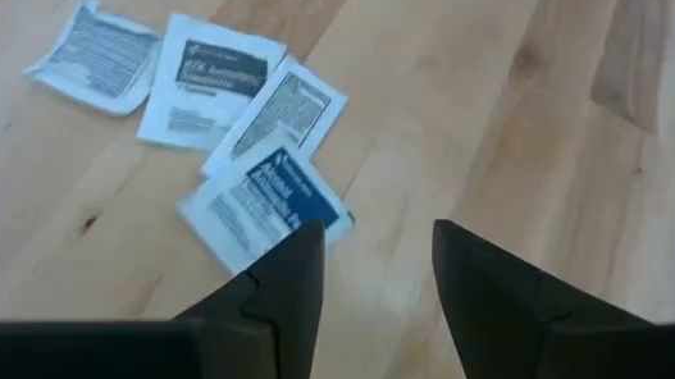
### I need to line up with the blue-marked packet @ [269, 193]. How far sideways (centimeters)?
left by 3.9

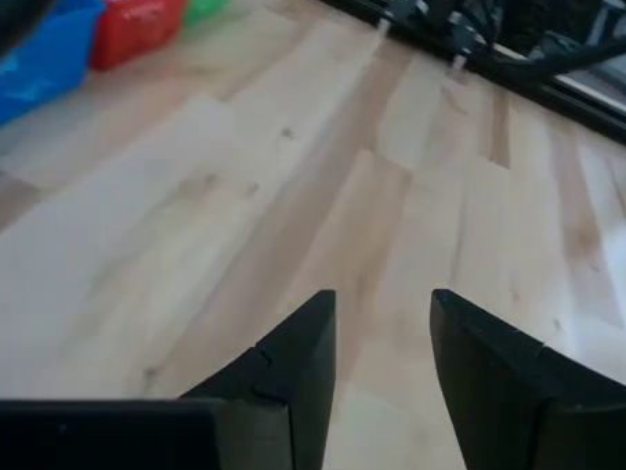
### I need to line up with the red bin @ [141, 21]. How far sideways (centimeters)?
left by 15.6

